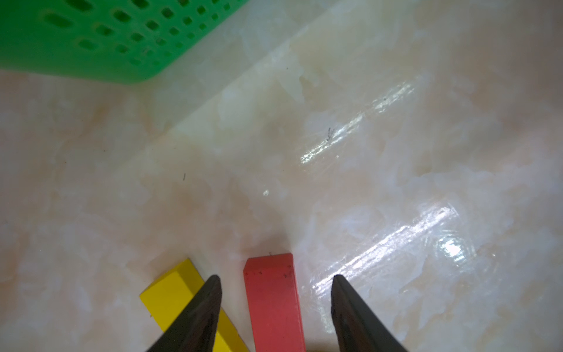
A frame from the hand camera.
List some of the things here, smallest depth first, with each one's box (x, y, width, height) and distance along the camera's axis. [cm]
- red block: [244, 253, 62, 99], 11.4 cm
- yellow block: [140, 259, 108, 93], 11.7 cm

